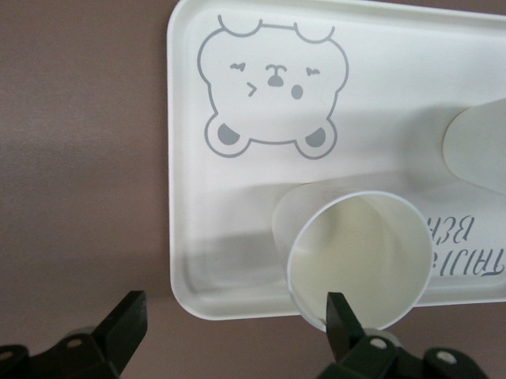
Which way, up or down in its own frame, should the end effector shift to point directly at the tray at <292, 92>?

Move the gripper up.

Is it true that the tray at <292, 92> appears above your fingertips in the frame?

Yes.

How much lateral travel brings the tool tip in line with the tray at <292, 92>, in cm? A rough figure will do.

4 centimeters right or so.

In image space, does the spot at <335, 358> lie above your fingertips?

No.

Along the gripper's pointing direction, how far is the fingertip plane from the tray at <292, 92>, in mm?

58 millimeters.

